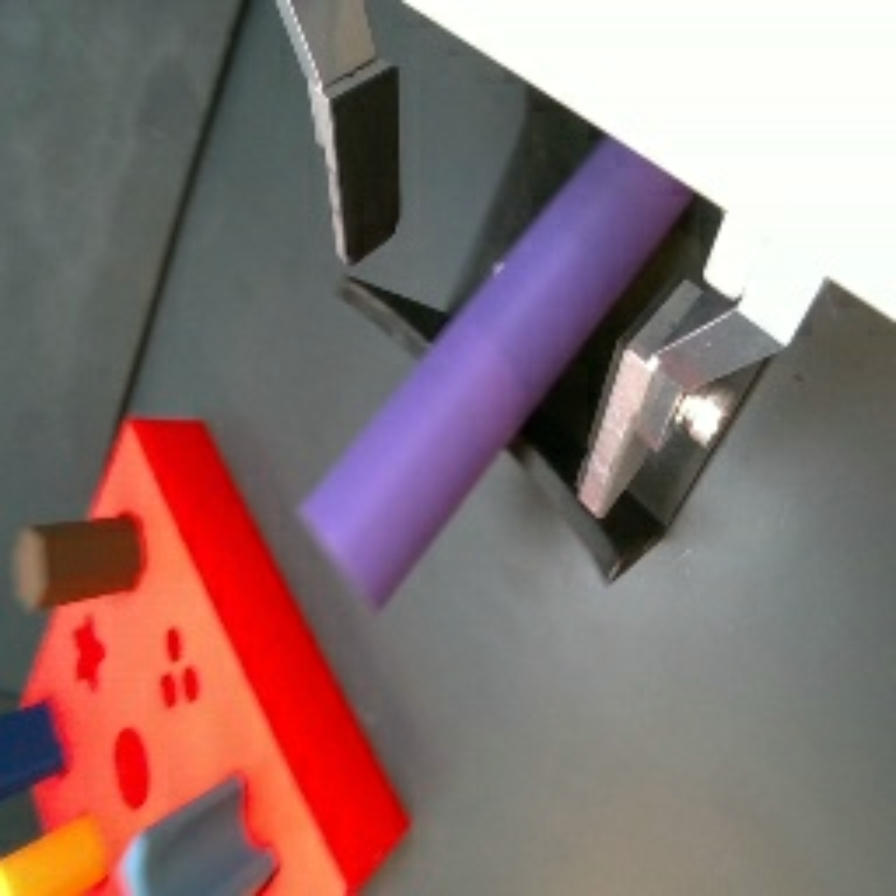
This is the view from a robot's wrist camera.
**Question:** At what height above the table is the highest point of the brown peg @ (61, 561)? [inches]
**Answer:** 3.9

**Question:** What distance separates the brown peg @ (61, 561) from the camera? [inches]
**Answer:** 10.9

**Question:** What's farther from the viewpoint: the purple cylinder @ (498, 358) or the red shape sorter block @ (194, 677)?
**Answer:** red shape sorter block

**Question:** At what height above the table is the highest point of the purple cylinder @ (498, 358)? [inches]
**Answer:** 4.6

